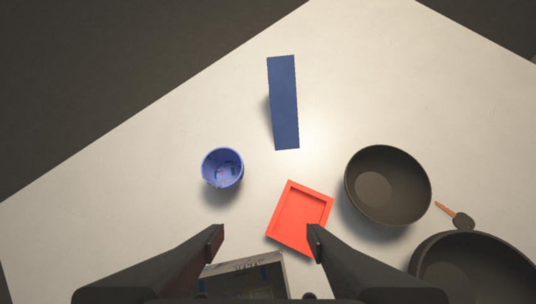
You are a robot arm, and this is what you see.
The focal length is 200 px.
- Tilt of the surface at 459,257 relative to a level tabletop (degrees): 31°
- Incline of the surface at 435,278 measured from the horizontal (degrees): 0°
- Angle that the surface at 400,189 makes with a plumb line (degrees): 45°
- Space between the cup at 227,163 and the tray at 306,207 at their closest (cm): 6.8 centimeters
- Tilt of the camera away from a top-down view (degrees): 22°
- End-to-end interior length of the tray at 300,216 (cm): 7.5 centimeters
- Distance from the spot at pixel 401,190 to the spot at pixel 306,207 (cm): 15.5 centimeters
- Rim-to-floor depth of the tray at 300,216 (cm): 1.1 centimeters
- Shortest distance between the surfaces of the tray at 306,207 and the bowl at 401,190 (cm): 2.0 centimeters
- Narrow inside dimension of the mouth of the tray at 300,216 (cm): 6.1 centimeters
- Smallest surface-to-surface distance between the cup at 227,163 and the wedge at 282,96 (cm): 6.7 centimeters
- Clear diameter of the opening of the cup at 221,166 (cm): 6.2 centimeters
